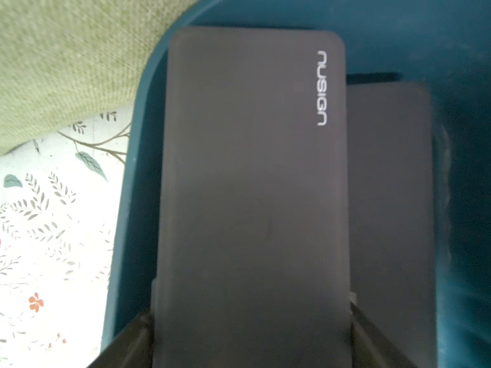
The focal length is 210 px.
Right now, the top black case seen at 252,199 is 49mm from the gripper tips.
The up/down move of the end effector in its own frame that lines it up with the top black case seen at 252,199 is 49mm up.
